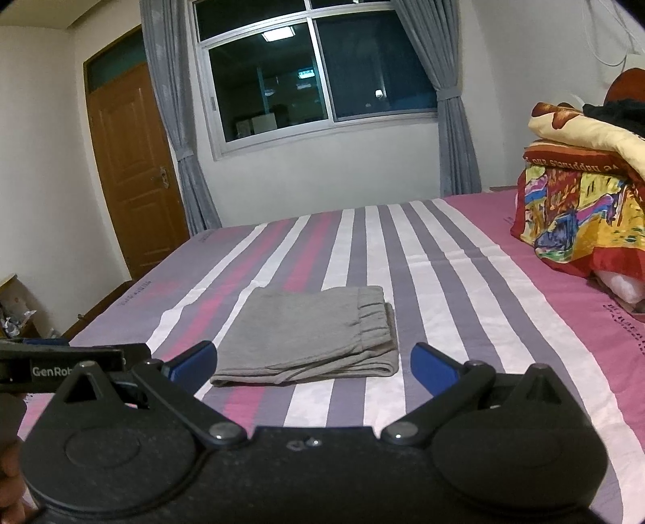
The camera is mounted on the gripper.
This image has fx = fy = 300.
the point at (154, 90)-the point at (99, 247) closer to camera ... The point at (154, 90).
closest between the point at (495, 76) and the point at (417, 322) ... The point at (417, 322).
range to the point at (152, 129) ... 6ft.
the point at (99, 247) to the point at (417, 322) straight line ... 8ft.
